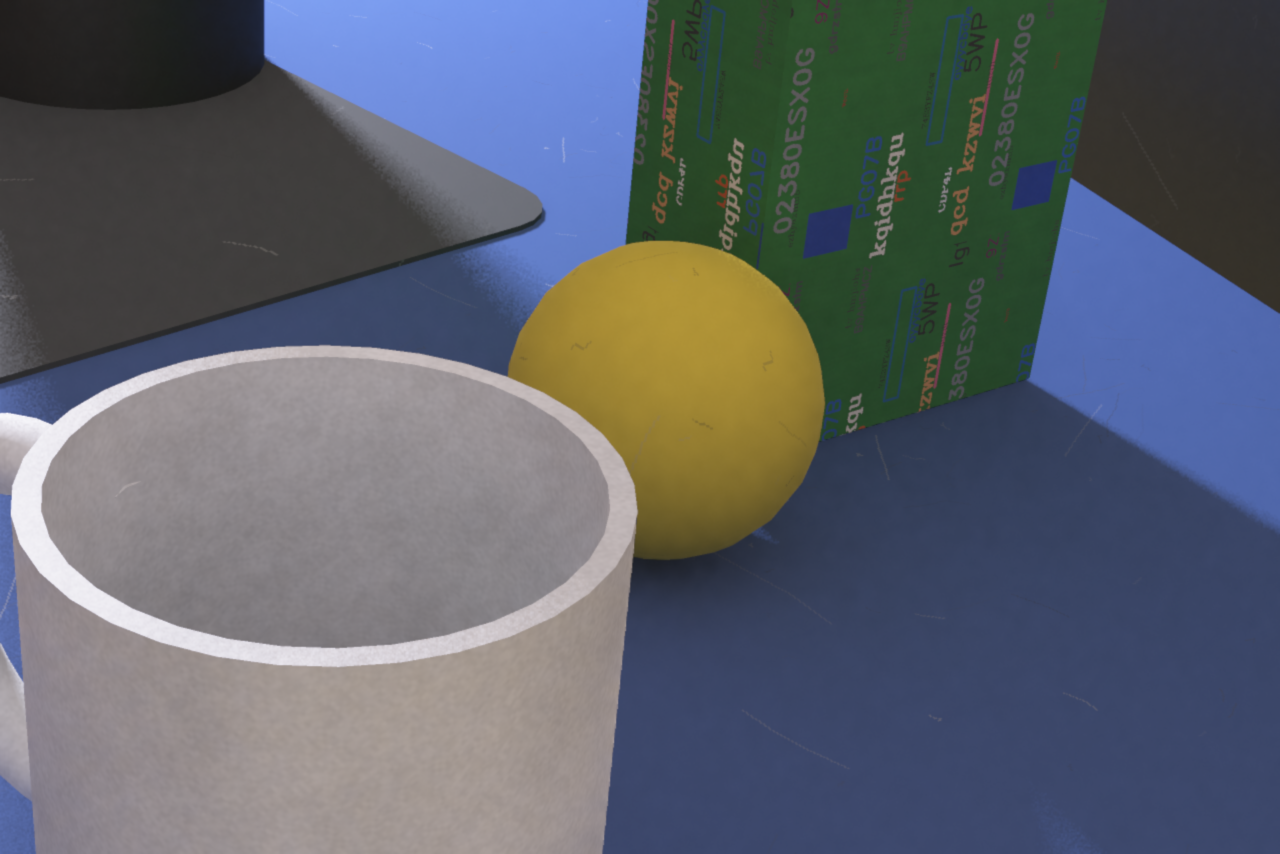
camera to the ball at (x=683, y=386) distance pls
Report lengths in inches. -> 13.0 inches
Would you say point (x=707, y=446) sits under 20 inches away from the camera? True or false? -> true
Point (x=193, y=830) further away than point (x=972, y=323)? True or false? -> false
Seen from the camera, which is farther off, point (x=663, y=379) or point (x=691, y=134)? -> point (x=691, y=134)
How much is the distance from point (x=691, y=134) to the ball at (x=683, y=386) in inches? -> 2.8 inches
Range to point (x=1155, y=573) in inches? -> 14.8 inches
